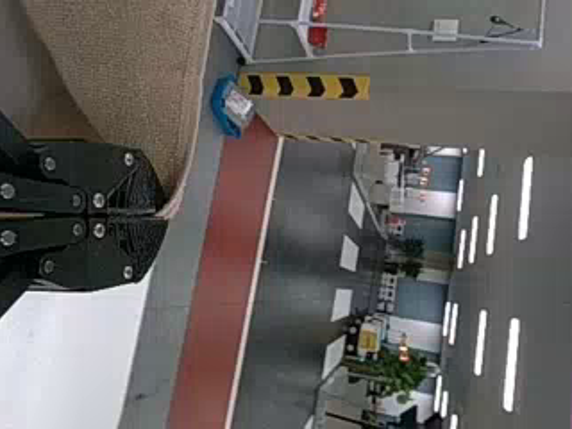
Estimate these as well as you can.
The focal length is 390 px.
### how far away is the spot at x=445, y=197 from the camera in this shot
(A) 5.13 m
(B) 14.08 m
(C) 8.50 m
(B) 14.08 m

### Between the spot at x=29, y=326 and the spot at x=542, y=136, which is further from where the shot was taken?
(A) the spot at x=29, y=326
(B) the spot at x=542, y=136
(B) the spot at x=542, y=136

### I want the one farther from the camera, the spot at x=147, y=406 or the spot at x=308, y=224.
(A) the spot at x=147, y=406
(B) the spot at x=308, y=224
(B) the spot at x=308, y=224

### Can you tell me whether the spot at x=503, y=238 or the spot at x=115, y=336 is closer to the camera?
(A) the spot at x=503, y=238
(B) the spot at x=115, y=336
(B) the spot at x=115, y=336

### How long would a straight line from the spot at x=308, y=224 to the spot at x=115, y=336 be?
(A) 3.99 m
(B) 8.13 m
(A) 3.99 m

